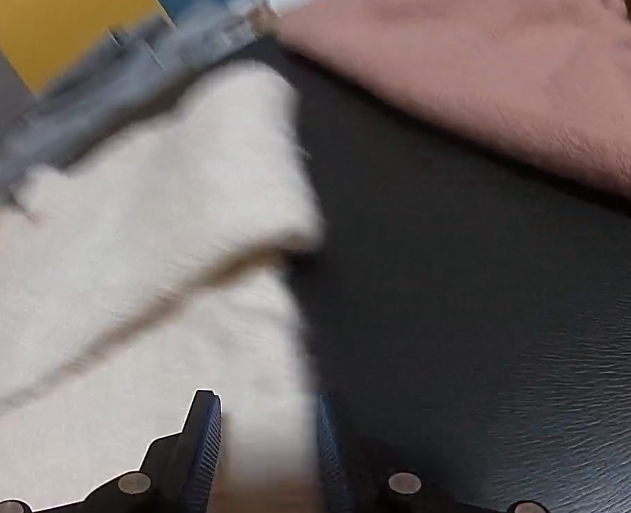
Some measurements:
The distance from the camera to the table at pixel (520, 322) comes out to 0.133 metres.
The surface at (110, 471) appears at a camera distance of 0.128 metres.
distance from the table at pixel (520, 322) to the surface at (151, 153) is roughly 0.243 metres
When the surface at (383, 347) and the surface at (267, 12) are compared by camera distance, the farther is the surface at (267, 12).
As the crow flies, the surface at (287, 189) to the surface at (383, 347) is 0.075 metres.
